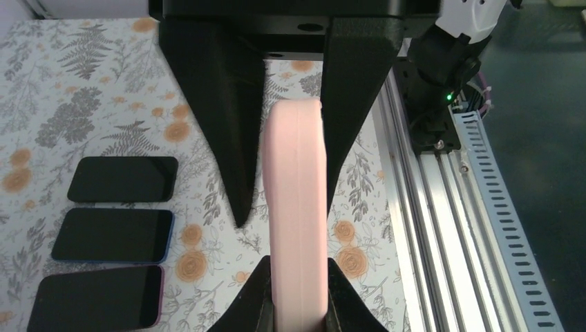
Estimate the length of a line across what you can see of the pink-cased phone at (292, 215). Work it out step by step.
True size ≈ 1.2 cm
Opposite edges: (268, 217), (326, 214)
Size in the image = √((326 - 268)² + (217 - 214)²) = 58 px
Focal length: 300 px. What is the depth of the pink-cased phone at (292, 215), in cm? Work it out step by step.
Depth = focal length · true size / size in the image = 300 · 1.2 / 58 = 6.2 cm
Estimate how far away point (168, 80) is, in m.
0.532
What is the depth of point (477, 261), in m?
0.374
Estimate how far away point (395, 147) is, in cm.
46.2
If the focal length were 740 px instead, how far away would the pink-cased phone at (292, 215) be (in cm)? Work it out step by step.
Depth = focal length · true size / size in the image = 740 · 1.2 / 58 = 15.3 cm
